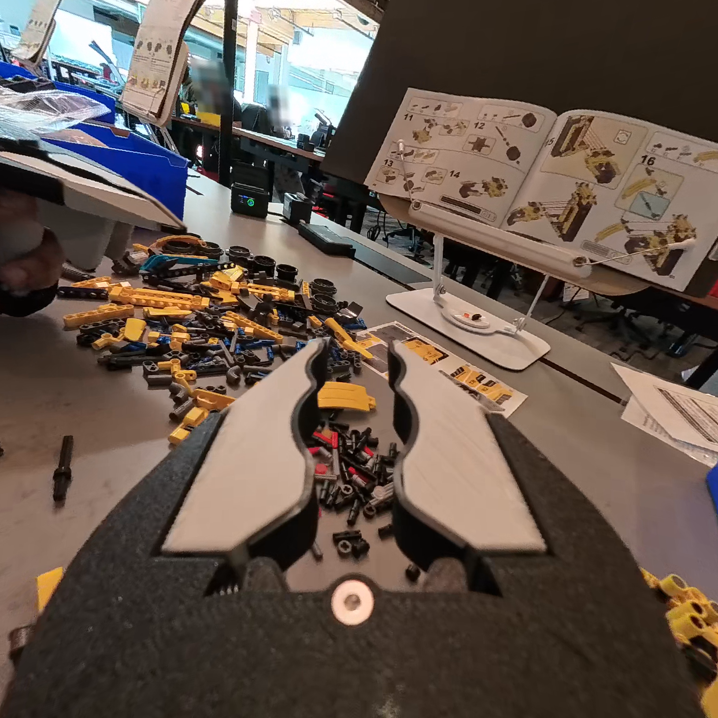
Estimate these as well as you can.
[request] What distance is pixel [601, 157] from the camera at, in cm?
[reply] 36.0cm.
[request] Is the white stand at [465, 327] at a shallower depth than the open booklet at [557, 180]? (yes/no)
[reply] No.
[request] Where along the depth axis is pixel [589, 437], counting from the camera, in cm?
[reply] 35.1cm.
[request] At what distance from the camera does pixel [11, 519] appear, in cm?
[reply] 16.6cm.
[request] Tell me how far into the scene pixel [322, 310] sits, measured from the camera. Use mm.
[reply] 436mm.
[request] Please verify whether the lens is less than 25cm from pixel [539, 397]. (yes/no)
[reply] No.
